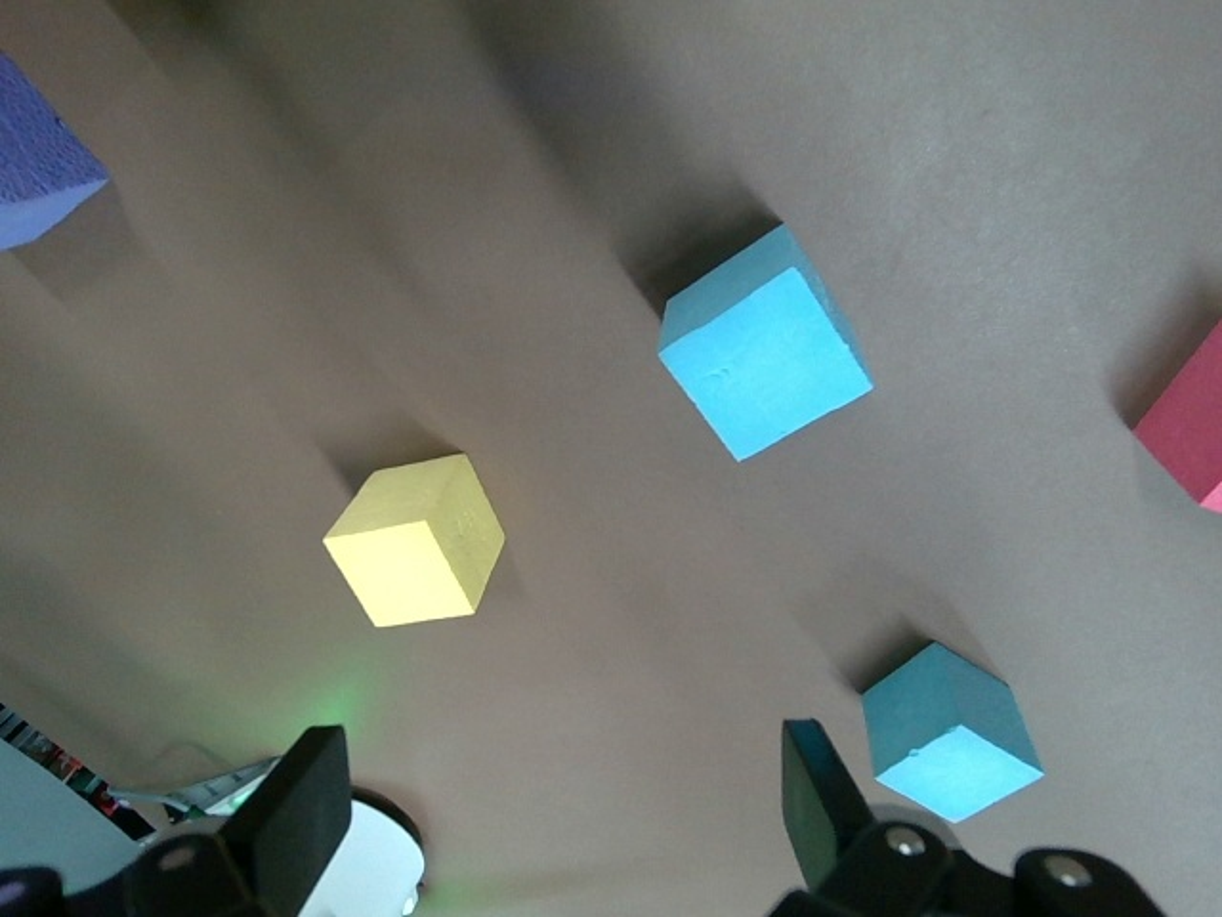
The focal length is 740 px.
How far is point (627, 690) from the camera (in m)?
0.47
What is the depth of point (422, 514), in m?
0.35
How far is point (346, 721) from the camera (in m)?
0.54
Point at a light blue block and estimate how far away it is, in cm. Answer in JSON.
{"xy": [948, 732], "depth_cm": 37.1}
